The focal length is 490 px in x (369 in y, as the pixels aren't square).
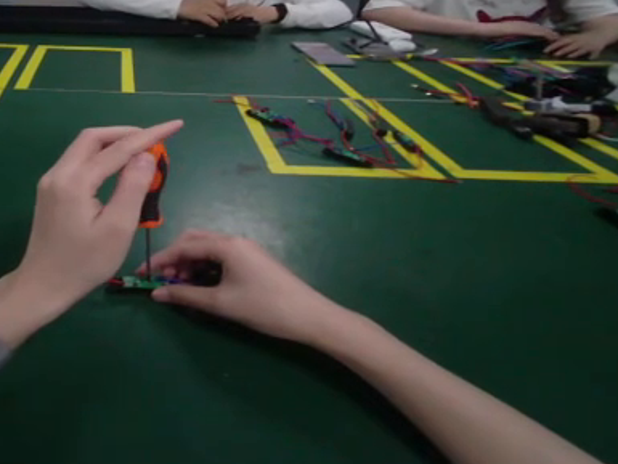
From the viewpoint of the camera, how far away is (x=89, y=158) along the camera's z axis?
260mm

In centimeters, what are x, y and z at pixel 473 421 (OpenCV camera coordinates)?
(6.8, 11.3, 34.4)

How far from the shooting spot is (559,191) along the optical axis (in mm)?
678

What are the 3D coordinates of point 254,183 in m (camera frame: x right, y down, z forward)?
(-0.053, -0.063, 0.575)

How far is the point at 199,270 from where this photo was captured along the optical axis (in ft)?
1.371

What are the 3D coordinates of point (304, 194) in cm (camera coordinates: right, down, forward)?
(-0.3, -5.1, 59.4)

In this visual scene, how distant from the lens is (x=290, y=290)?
14.42 inches

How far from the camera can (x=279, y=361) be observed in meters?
0.384

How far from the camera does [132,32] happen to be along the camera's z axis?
1113mm

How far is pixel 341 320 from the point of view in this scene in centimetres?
36.5

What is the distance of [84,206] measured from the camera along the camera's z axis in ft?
0.837

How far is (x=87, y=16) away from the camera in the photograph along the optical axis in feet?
3.764
